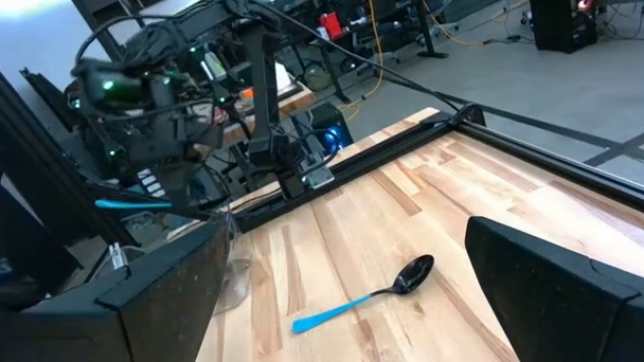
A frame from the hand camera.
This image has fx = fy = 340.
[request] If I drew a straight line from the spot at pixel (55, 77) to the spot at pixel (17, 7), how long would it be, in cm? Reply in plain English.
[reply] Taking depth into account, the spot at pixel (55, 77) and the spot at pixel (17, 7) are 51.8 cm apart.
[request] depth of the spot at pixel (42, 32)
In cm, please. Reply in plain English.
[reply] Seen from the camera, the spot at pixel (42, 32) lies at a depth of 267.3 cm.
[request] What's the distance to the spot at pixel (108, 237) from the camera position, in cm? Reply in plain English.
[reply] The spot at pixel (108, 237) is at a depth of 68.0 cm.
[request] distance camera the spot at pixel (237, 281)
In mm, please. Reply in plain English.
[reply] Seen from the camera, the spot at pixel (237, 281) lies at a depth of 602 mm.
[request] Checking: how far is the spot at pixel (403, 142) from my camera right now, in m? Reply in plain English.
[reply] The camera sees the spot at pixel (403, 142) at a depth of 0.779 m.
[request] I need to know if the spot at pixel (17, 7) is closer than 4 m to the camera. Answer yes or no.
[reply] Yes
